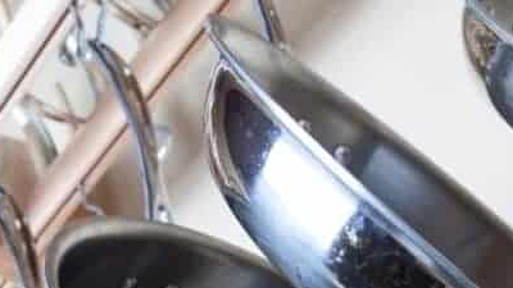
> What's the depth to the pan handle at pixel (x=136, y=127)?
1.25 meters
> what's the gap in depth from the spot at (x=361, y=287) to the spot at (x=23, y=176)
0.52 meters
> Distance of the stainless steel pot at pixel (x=435, y=278) relative to the pan handle at pixel (x=136, y=127)?
0.38 meters
> Which sits further from the lens, the spot at (x=177, y=126) or the stainless steel pot at pixel (x=435, y=278)?
The spot at (x=177, y=126)
